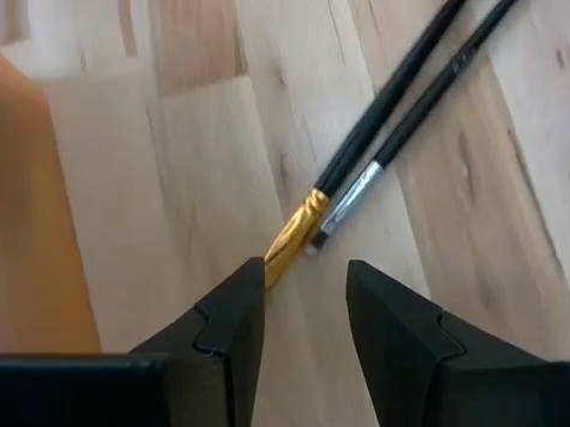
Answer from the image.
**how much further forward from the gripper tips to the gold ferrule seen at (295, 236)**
32 mm.

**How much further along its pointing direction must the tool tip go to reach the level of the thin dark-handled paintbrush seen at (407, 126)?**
45 mm.

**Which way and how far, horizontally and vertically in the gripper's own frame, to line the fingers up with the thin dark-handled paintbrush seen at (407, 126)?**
39 mm right; 39 mm up.

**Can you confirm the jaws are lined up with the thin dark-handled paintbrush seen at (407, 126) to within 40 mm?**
No.

